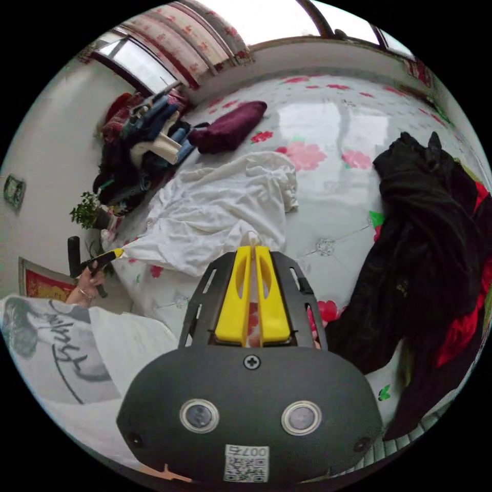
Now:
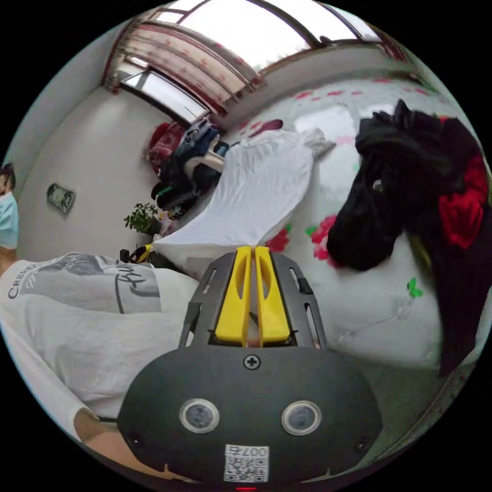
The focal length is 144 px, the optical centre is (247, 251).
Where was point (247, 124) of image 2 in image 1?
[220, 102]
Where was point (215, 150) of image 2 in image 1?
[170, 134]
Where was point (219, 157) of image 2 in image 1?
[174, 143]
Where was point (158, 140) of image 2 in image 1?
[115, 114]
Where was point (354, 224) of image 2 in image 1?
[356, 349]
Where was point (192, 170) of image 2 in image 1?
[140, 159]
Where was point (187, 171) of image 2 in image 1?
[133, 160]
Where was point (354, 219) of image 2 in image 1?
[359, 343]
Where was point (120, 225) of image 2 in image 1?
[67, 220]
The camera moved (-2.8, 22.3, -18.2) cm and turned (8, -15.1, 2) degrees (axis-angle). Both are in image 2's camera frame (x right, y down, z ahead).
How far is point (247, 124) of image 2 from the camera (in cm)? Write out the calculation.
Same point in image 1: (220, 102)
Lens distortion: too large to triangulate
Depth ≈ 138.7 cm
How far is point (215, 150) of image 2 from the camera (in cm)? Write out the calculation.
Same point in image 1: (170, 134)
Lens distortion: too large to triangulate
Depth ≈ 95.3 cm
